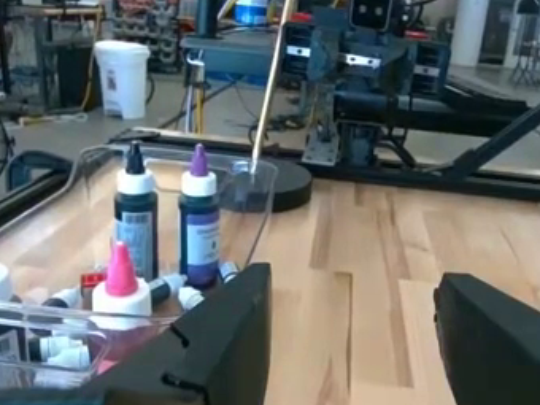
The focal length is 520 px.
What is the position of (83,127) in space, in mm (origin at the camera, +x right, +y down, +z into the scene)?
(-1104, -446, 3155)

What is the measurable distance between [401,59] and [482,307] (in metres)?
0.507

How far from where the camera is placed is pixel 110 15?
3.694 meters

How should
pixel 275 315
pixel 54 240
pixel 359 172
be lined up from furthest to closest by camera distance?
pixel 359 172 > pixel 54 240 > pixel 275 315

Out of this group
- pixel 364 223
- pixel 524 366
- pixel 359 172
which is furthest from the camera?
pixel 359 172

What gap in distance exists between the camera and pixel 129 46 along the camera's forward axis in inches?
135.23

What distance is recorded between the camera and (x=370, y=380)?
284 millimetres

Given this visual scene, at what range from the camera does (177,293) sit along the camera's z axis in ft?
1.145

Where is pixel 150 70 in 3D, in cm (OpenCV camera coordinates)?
(-86.1, -95.8, 380.2)

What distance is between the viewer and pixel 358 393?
0.905ft

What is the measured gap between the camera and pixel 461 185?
517 millimetres

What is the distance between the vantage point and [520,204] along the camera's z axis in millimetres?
503

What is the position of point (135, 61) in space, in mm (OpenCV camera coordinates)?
(-877, -934, 3463)

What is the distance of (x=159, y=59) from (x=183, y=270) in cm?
364.5

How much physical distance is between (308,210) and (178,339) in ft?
1.276

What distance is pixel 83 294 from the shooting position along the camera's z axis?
338 millimetres

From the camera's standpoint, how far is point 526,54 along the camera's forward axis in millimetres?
2850

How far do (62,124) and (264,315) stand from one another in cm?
337.1

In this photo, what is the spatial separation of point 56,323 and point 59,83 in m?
3.660

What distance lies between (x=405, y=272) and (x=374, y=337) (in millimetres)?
80

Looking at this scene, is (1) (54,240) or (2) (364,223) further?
(2) (364,223)

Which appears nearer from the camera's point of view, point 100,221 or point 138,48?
point 100,221

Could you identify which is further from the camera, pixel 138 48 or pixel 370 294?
pixel 138 48
